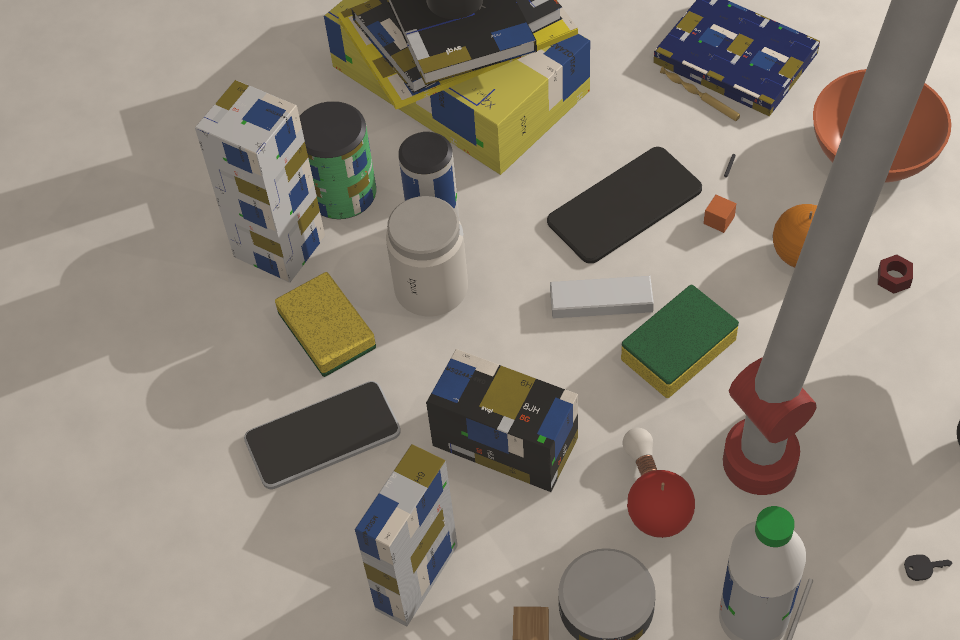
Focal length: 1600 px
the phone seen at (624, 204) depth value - 1.7 metres.
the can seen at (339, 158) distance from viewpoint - 1.6 metres.
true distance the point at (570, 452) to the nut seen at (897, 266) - 0.4 metres.
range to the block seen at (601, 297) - 1.6 metres.
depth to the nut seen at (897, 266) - 1.6 metres.
